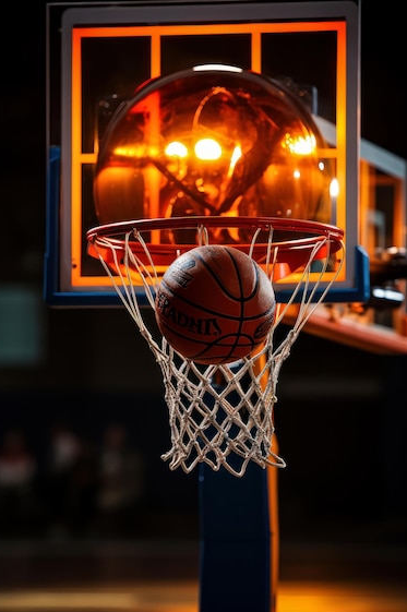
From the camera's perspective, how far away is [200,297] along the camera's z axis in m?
5.67

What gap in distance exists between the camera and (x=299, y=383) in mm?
27684

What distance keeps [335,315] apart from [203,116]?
2174 millimetres

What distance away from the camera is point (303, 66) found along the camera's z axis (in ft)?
23.4

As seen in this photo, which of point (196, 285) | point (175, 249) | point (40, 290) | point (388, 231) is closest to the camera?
point (196, 285)

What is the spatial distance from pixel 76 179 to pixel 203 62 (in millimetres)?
649

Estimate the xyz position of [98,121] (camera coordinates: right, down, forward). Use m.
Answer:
(-0.40, -0.70, 7.21)

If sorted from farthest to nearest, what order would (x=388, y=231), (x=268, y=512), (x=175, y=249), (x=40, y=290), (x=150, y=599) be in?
(x=40, y=290), (x=150, y=599), (x=388, y=231), (x=268, y=512), (x=175, y=249)

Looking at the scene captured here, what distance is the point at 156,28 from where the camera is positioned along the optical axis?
715 cm

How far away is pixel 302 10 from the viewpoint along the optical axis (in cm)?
697

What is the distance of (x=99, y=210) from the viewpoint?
7081 mm

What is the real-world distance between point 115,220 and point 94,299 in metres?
0.31

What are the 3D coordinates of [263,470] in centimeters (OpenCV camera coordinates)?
(26, 72, 830)

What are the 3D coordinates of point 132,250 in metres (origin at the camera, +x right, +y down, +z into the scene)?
(-0.25, -0.20, 6.74)

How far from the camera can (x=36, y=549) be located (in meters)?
21.8

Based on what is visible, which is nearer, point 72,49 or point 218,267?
point 218,267

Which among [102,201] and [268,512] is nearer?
[102,201]

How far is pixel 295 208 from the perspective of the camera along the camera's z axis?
6.87 meters

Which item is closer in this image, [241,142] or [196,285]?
[196,285]

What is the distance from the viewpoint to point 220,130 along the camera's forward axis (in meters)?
6.96

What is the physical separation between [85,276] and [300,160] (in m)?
0.92

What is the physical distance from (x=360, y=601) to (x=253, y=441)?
11.3 m

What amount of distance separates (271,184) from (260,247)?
283 millimetres
